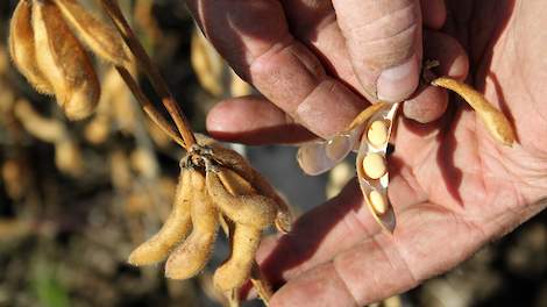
Judging by the image, how wide do you think the fuzzy tan pod at <198, 236> is? Reply in plain English. -> The true width of the fuzzy tan pod at <198, 236> is 9 mm.
What is the true length of the fuzzy tan pod at <198, 236>, not its size in pixels? Reply in plain English. -> Measured end to end, the fuzzy tan pod at <198, 236> is approximately 40 mm.
